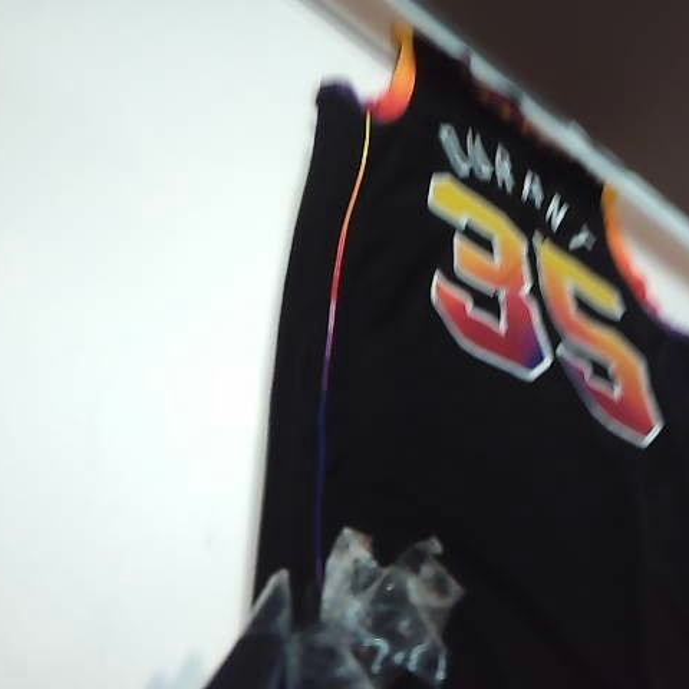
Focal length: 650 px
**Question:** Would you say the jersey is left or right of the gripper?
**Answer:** Right, judging by the image.

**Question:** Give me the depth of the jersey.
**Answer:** Looks like 377 millimeters.

